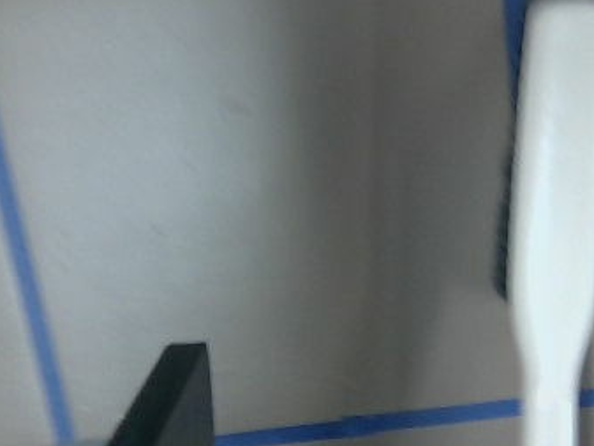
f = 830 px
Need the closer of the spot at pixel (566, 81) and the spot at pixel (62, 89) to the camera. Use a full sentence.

Of the spot at pixel (566, 81) and the spot at pixel (62, 89), the camera is closer to the spot at pixel (566, 81).

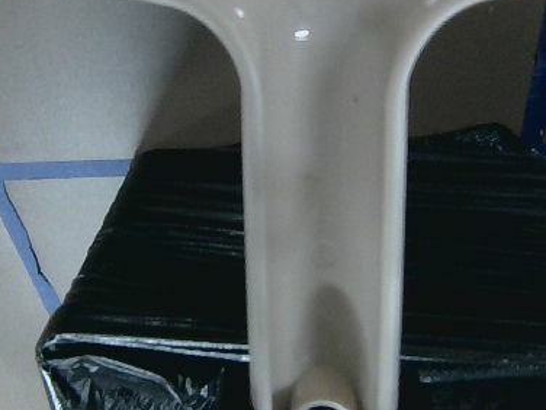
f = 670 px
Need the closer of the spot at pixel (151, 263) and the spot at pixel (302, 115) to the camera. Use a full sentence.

Of the spot at pixel (151, 263) and the spot at pixel (302, 115), the camera is closer to the spot at pixel (302, 115).

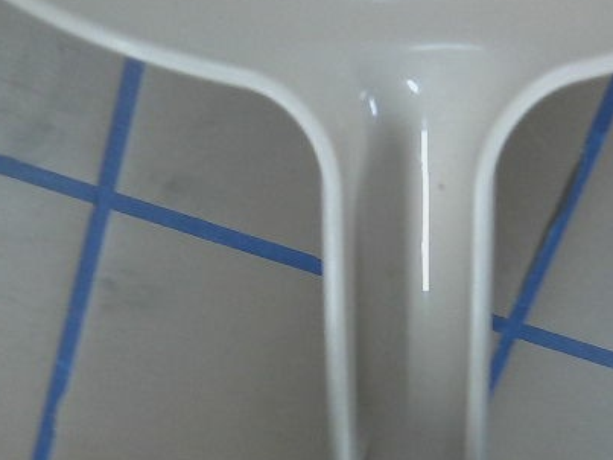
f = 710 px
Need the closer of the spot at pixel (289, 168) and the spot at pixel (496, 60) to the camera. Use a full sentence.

Of the spot at pixel (289, 168) and the spot at pixel (496, 60), the camera is closer to the spot at pixel (496, 60).

